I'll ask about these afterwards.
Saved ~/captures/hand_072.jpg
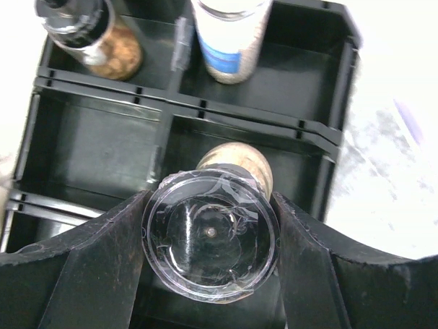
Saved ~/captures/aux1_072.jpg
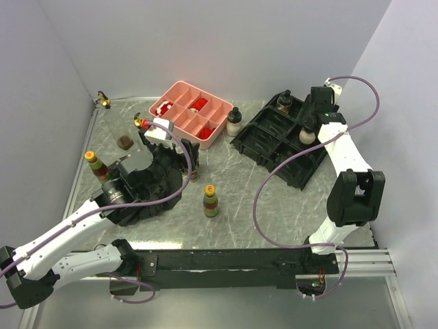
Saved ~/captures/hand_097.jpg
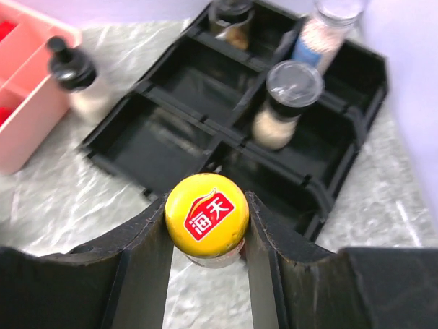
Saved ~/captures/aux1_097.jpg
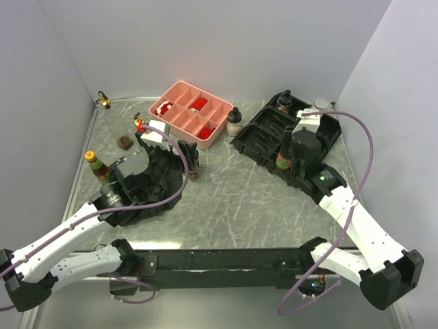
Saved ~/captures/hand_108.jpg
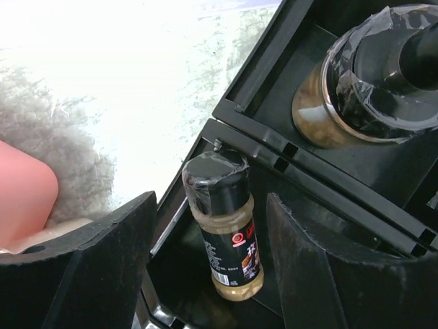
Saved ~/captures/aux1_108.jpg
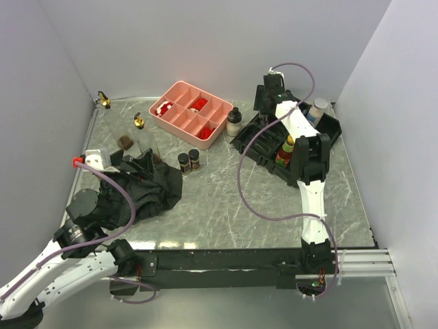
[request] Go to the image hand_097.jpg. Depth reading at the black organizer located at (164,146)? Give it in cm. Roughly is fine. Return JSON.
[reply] {"value_cm": 44}
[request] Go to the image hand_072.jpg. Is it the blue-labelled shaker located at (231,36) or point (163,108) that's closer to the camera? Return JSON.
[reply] {"value": "blue-labelled shaker located at (231,36)"}
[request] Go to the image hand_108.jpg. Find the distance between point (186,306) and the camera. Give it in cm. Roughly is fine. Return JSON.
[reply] {"value_cm": 18}
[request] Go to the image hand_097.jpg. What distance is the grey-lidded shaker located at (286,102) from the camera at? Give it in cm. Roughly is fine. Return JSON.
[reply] {"value_cm": 32}
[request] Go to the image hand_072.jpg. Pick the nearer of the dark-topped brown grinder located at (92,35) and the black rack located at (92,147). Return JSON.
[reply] {"value": "dark-topped brown grinder"}
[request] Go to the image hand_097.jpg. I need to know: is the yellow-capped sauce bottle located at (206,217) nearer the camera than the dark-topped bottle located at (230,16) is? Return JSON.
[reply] {"value": true}
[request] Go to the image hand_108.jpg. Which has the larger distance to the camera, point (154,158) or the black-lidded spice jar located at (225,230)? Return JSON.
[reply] {"value": "point (154,158)"}
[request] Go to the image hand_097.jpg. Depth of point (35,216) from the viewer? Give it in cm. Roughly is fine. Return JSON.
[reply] {"value_cm": 40}
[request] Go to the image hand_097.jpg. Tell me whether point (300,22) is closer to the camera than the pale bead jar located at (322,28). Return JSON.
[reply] {"value": false}
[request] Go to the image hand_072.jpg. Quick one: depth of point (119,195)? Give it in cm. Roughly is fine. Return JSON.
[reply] {"value_cm": 34}
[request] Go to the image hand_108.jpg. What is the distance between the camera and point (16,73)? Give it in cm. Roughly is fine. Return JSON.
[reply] {"value_cm": 25}
